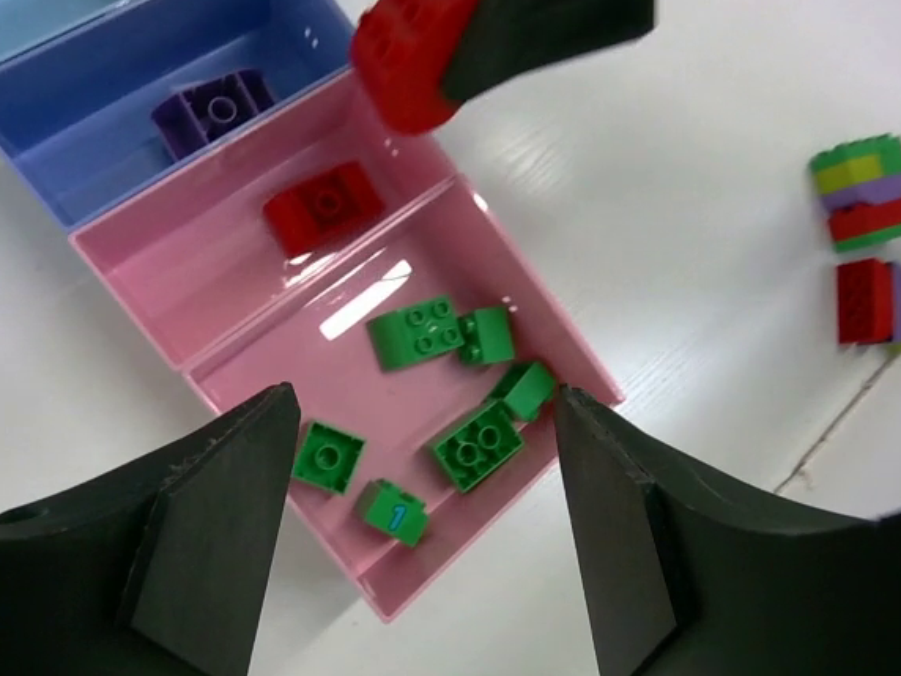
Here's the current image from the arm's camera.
[request] If the image is revealed gradually from the bottom up, which of the red lego seen at (331, 204) or the small green lego seen at (385, 506) appears first? Answer in JSON.
[reply] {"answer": "the small green lego"}
[request] If this photo were turned upside down, which would then appear higher in it: the red lego seen at (331, 204) or the block seen at (482, 440)? Answer in JSON.
[reply] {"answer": "the block"}
[request] Suppose the frame gets spun around a half turn. Would the block seen at (482, 440) then be to the right or left of the red lego seen at (331, 204)? Answer in JSON.
[reply] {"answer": "left"}
